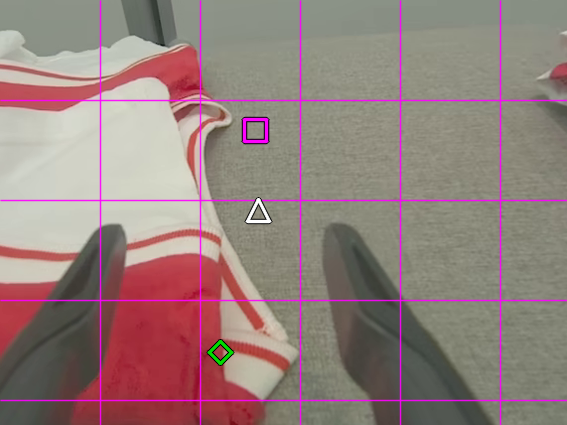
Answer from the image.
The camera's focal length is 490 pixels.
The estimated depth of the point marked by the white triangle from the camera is 7.4 inches.
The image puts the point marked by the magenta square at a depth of 9.2 inches.
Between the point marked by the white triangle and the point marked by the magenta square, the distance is 2.3 inches.
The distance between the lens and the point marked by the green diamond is 4.8 inches.
